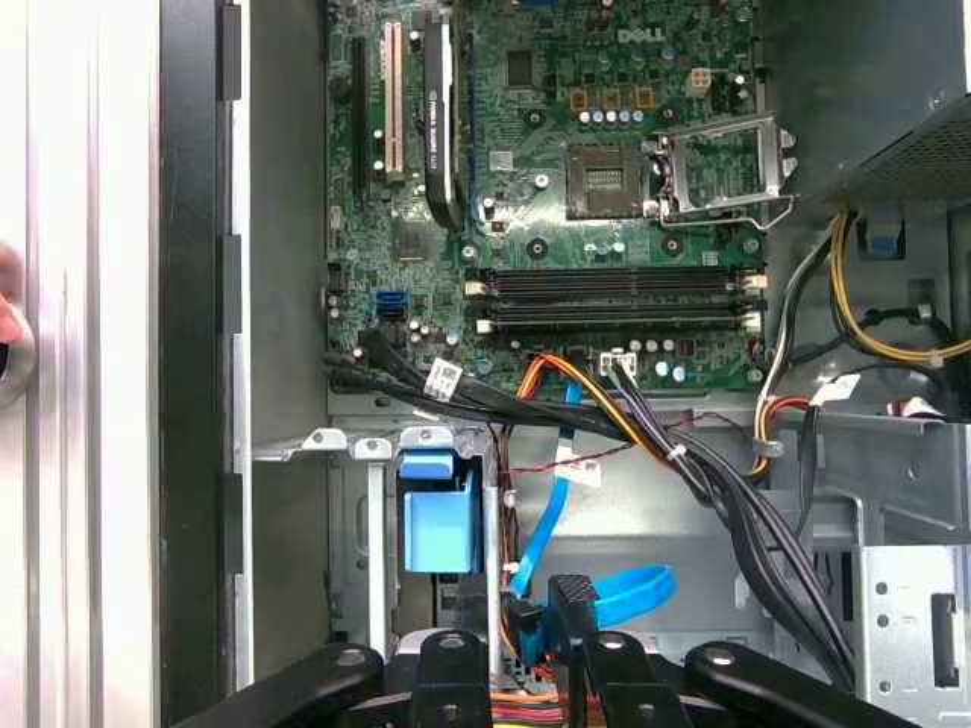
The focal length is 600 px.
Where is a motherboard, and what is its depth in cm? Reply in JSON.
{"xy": [607, 199], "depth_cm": 33.5}
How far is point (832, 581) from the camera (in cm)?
32.6
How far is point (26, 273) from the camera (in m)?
0.375
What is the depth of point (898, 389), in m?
0.321
